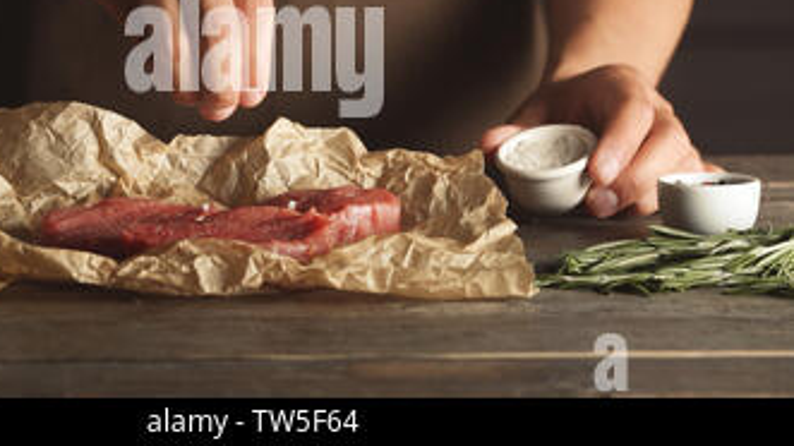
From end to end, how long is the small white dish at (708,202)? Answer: around 0.06m
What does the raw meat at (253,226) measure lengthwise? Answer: around 0.20m
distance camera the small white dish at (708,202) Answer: around 1.51m
